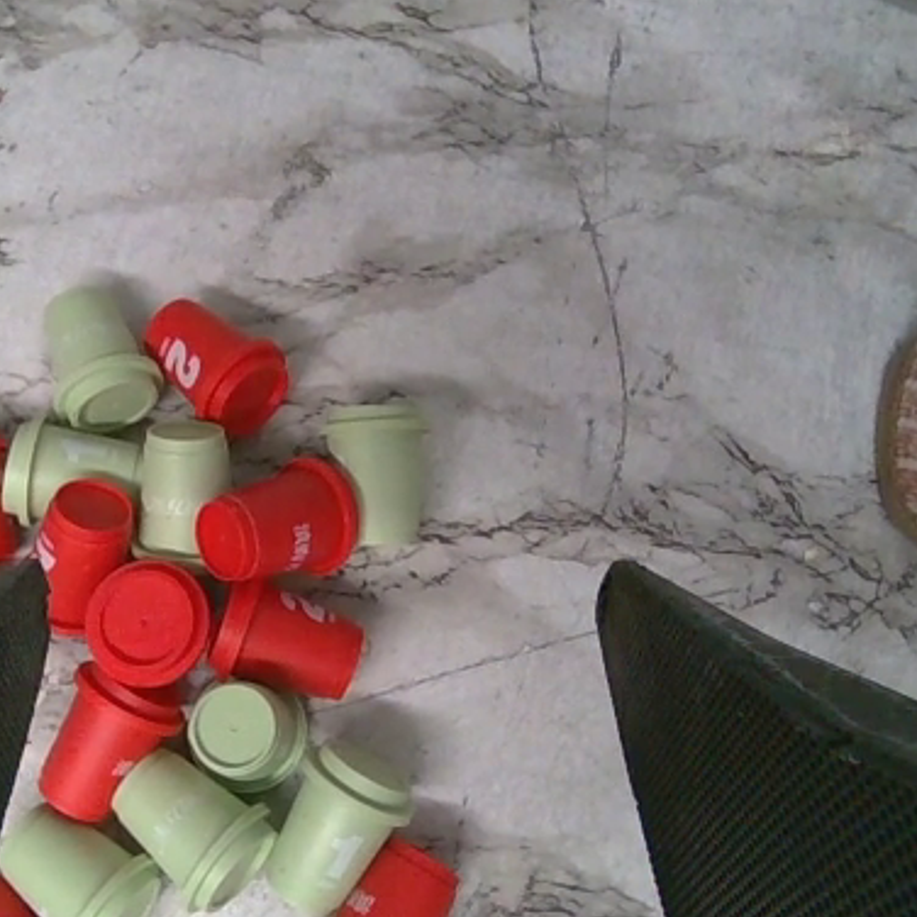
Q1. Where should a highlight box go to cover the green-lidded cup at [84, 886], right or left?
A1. left

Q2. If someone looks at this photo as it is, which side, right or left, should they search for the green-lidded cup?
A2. left

